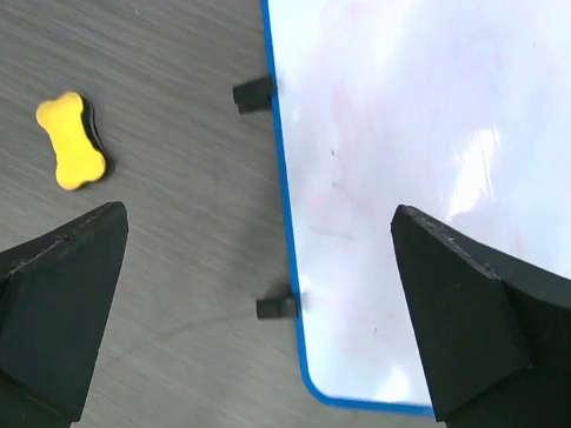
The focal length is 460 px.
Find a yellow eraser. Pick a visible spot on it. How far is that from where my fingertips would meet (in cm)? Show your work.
Where the fingertips would meet: at (256, 215), depth ≈ 14.9 cm
Yellow eraser: at (64, 115), depth ≈ 34.6 cm
Forward = object depth - fingertip depth = 34.6 - 14.9 = 19.7 cm
Right of the fingertips ≈ -14.9 cm
Down from the fingertips ≈ -5.1 cm
Total distance = √(forward² + right² + down²) = √(19.7² + (-14.9)² + (-5.1)²) = 25.2 cm
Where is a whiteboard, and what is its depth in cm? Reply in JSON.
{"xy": [456, 57], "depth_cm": 26.1}
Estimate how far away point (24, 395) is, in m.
0.088
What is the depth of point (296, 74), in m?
0.310
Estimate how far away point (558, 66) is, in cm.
23.7
